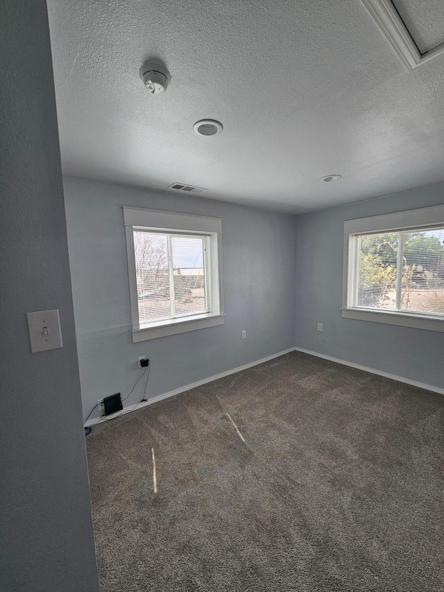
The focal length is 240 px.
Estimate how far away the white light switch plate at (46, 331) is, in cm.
76.4
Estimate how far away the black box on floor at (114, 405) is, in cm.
249.4
